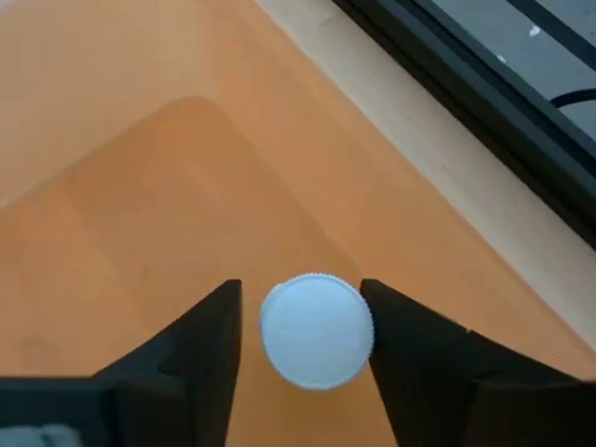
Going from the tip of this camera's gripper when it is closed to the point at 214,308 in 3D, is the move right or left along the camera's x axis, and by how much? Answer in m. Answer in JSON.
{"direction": "left", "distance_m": 0.018}

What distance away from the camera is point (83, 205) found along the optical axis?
0.16 meters

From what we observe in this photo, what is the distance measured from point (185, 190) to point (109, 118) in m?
0.05

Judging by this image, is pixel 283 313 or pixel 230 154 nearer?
pixel 283 313

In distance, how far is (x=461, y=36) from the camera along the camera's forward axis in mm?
176

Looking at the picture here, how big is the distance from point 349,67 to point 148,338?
0.15m

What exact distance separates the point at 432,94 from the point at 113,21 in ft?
0.52

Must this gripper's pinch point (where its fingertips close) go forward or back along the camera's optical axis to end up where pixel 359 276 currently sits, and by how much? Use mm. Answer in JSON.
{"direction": "forward", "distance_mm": 47}

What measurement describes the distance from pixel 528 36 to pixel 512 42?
5.9cm

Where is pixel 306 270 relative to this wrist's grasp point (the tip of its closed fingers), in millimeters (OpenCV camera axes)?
(2, -1, 48)

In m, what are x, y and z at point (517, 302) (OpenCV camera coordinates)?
(0.082, 0.030, 0.159)

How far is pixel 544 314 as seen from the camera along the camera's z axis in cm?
15.8

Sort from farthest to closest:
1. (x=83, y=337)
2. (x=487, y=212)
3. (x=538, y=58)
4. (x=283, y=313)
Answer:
1. (x=538, y=58)
2. (x=487, y=212)
3. (x=83, y=337)
4. (x=283, y=313)

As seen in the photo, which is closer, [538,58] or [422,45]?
[422,45]

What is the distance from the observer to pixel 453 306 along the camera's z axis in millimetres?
157

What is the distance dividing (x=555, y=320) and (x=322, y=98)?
12.8 cm

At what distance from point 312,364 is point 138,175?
0.382 feet

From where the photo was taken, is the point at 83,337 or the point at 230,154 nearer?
the point at 83,337

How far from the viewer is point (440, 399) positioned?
69 mm

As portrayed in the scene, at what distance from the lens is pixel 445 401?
0.221 ft

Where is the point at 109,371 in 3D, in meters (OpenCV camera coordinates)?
(-0.028, 0.022, 0.058)

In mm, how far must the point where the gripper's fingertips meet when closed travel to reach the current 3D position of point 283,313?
18

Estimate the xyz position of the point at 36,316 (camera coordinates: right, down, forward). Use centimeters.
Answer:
(-10.0, 3.6, 14.5)

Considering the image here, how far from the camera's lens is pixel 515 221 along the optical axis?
170 millimetres

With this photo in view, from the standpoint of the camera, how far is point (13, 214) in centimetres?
15.7

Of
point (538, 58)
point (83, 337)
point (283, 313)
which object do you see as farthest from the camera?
point (538, 58)

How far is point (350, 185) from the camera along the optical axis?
0.559ft
